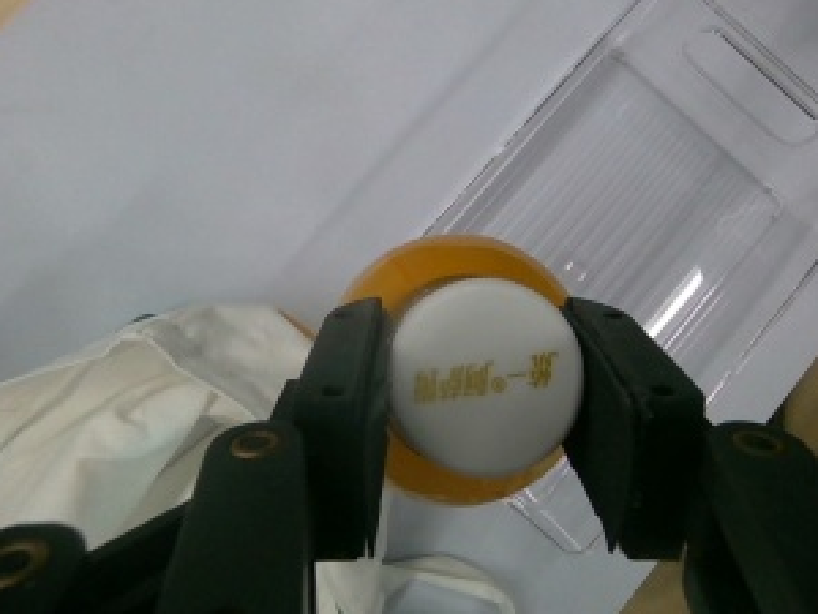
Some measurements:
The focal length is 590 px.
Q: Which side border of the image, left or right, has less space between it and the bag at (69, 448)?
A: Left
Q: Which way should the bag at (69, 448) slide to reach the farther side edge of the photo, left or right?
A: Right
